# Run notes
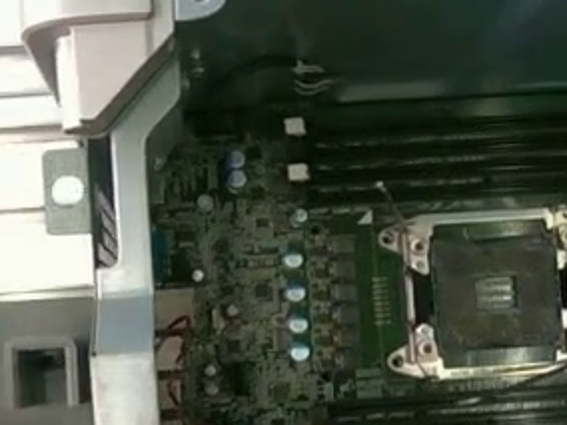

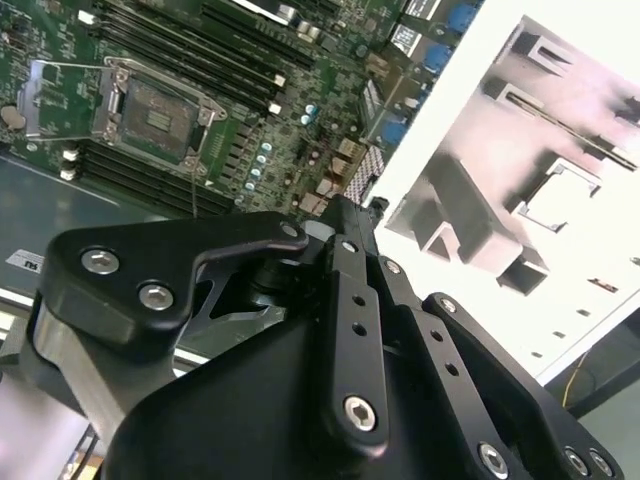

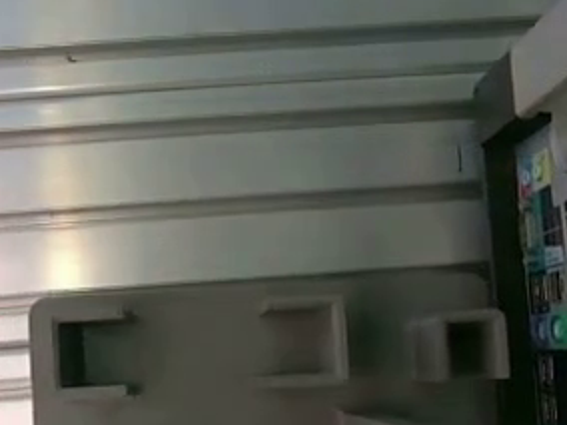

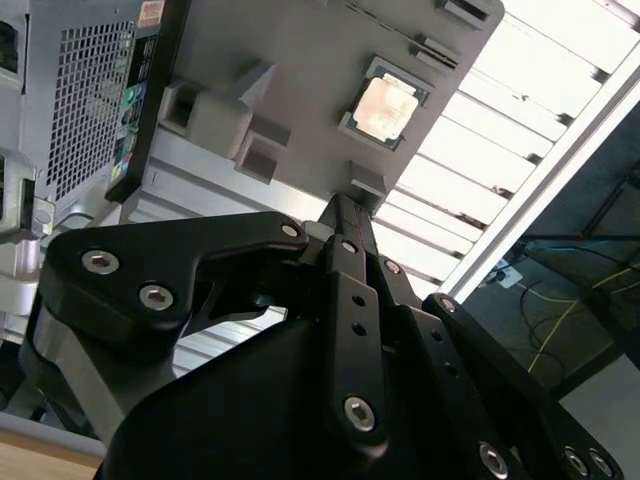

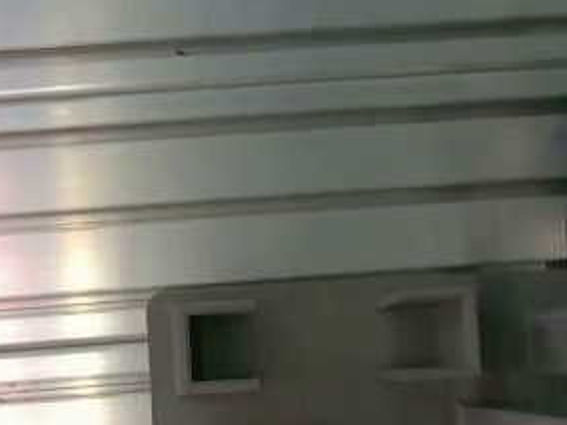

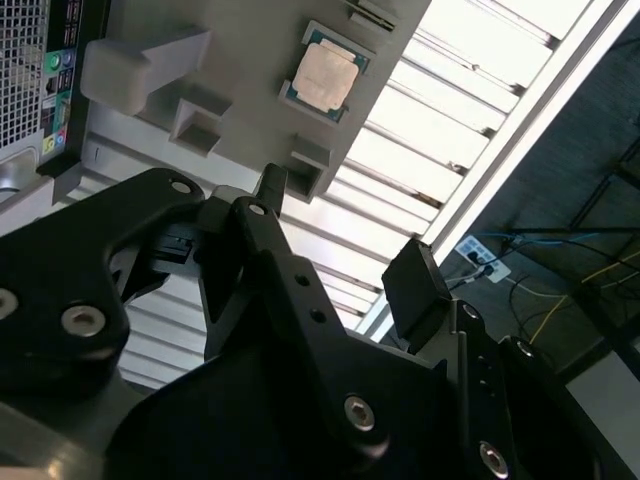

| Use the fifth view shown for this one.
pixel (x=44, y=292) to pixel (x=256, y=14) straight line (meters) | 0.17 |
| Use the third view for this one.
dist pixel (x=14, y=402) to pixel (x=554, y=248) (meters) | 0.25 |
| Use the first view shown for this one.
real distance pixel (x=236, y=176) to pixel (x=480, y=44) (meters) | 0.11 |
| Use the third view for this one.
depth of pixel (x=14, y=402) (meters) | 0.35 |
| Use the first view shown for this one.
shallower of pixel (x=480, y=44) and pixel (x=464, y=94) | pixel (x=480, y=44) |
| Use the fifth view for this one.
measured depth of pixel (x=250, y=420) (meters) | 0.35 |
